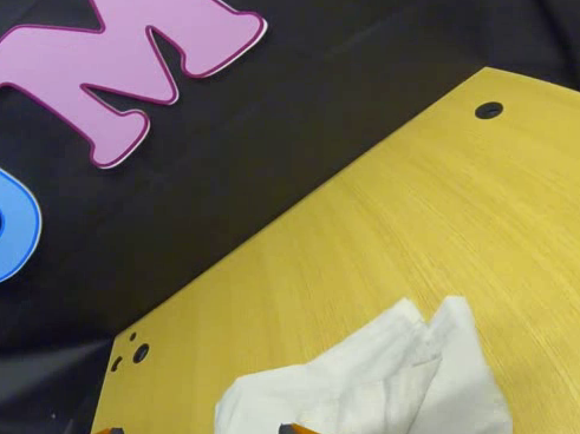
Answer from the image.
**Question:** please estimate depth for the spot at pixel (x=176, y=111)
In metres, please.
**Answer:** 0.564m.

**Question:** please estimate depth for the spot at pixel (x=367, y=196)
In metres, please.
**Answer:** 0.654m.

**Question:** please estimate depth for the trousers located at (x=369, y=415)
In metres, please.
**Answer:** 0.309m.

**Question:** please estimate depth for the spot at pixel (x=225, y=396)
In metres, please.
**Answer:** 0.439m.

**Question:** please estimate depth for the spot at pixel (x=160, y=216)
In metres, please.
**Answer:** 0.657m.

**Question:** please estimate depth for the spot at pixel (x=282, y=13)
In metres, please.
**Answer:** 0.538m.

